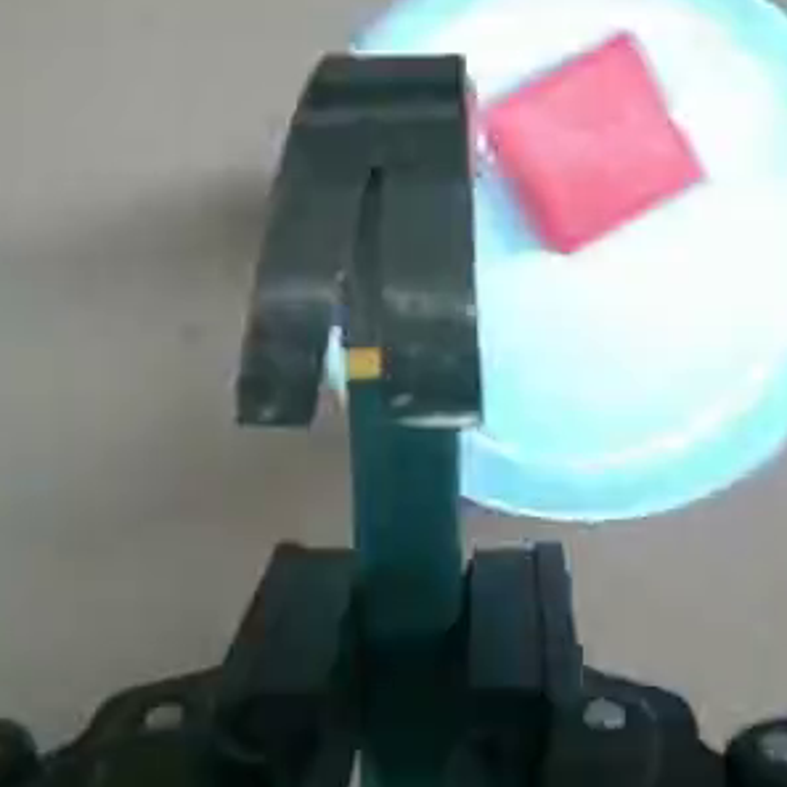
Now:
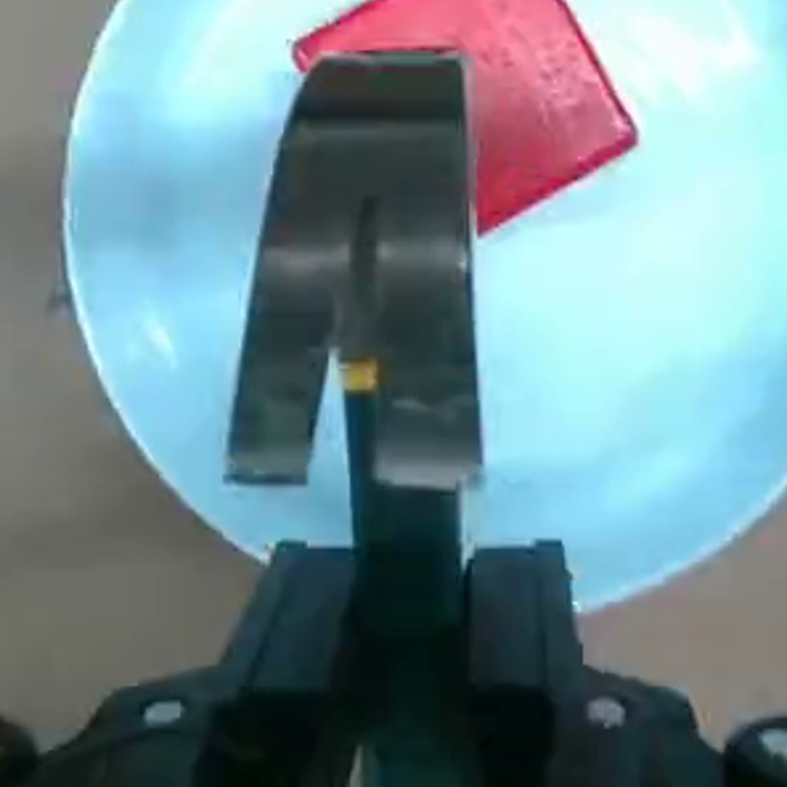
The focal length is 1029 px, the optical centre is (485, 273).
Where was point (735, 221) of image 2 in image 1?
[762, 238]
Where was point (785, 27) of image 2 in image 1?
out of view
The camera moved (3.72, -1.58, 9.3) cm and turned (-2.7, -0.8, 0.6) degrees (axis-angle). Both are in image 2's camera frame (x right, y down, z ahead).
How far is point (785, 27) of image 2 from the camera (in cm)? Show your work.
Same point in image 1: out of view, so can't triangulate
Estimated depth ~ 23.1 cm
